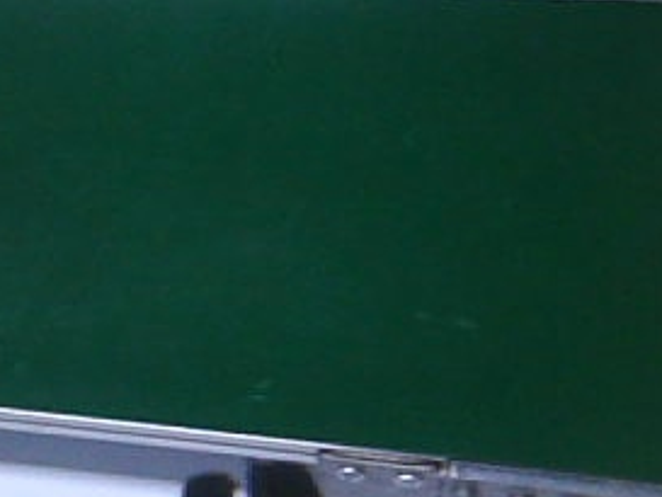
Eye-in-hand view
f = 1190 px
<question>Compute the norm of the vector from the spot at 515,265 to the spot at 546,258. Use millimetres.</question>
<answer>Approx. 9 millimetres</answer>
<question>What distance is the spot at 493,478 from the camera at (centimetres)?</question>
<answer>Approx. 31.7 centimetres</answer>
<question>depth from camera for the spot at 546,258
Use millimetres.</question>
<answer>Approx. 341 millimetres</answer>
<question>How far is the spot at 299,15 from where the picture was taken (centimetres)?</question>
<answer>Approx. 37.4 centimetres</answer>
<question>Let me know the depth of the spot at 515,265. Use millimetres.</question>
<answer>Approx. 341 millimetres</answer>
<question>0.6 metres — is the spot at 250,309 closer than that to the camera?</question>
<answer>Yes</answer>
